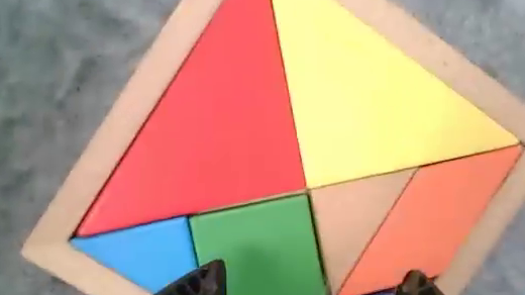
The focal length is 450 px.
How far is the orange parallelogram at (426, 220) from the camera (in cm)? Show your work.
Real span ≈ 2.5 cm
Endpoints: (397, 200), (460, 243)
Apparent span = √((460 - 397)² + (243 - 200)²) = 76 px
Depth = focal length · real span / apparent span = 450 · 2.5 / 76 = 14.8 cm
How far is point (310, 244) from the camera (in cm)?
14.1
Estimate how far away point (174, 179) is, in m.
0.14
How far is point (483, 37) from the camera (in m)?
0.15
